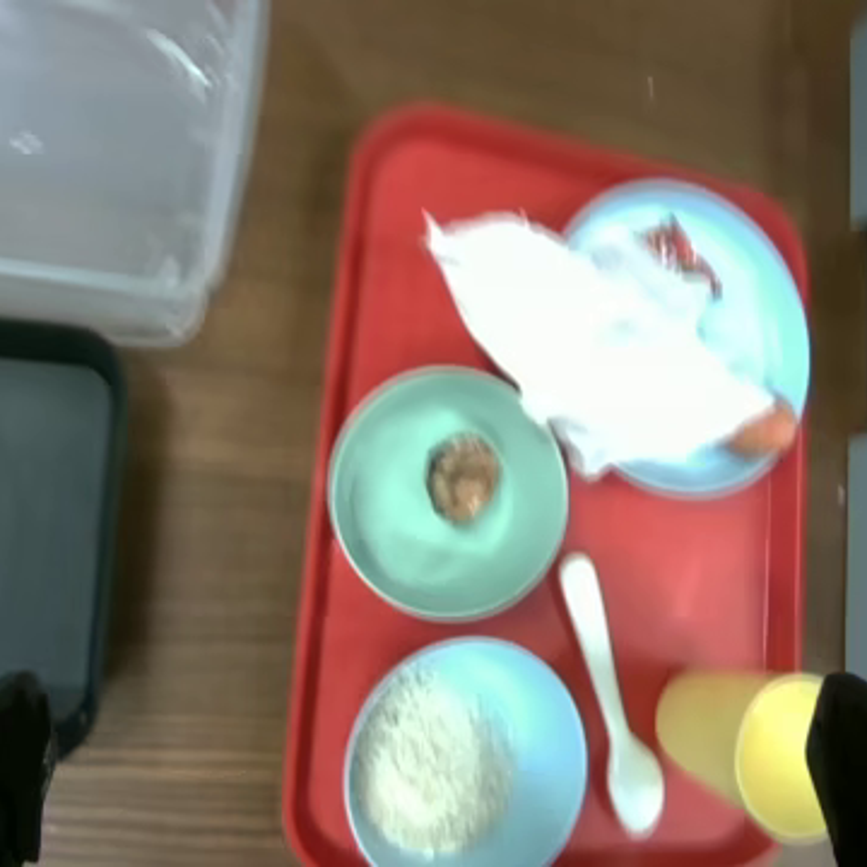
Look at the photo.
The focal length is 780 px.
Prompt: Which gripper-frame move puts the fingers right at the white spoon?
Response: 0.109 m right / 0.284 m down / 0.226 m forward

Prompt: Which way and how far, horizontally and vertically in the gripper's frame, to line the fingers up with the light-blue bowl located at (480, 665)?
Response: 0.022 m right / 0.202 m down

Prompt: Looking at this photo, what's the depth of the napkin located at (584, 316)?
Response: roughly 0.384 m

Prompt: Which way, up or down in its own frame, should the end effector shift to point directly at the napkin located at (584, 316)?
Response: down

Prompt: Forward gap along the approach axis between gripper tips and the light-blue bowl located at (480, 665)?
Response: roughly 0.228 m

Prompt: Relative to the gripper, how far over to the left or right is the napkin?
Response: 0.072 m right

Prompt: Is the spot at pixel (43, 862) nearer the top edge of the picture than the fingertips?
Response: no

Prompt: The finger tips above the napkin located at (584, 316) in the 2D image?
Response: no

